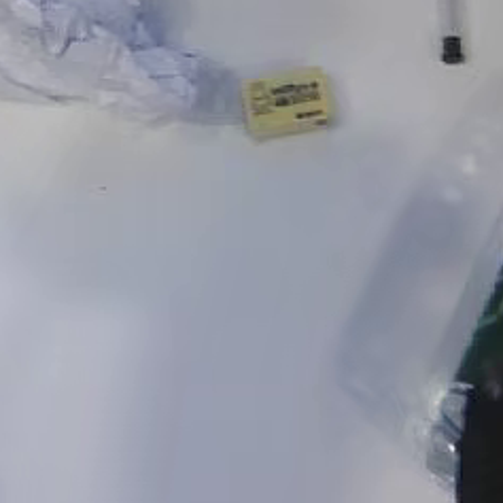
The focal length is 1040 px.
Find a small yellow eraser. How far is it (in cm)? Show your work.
Location: (289, 102)
Edges: (242, 113), (331, 94)
Apparent size = sqrt((331 - 242)^2 + (113 - 94)^2) = 91 px
True size ≈ 3.4 cm
Depth = focal length * true size / apparent size = 1040 * 3.4 / 91 = 38.9 cm
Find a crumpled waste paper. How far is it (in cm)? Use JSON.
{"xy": [64, 11], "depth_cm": 36.3}
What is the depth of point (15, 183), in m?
0.405
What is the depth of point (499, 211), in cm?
38.7
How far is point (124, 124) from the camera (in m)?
0.409
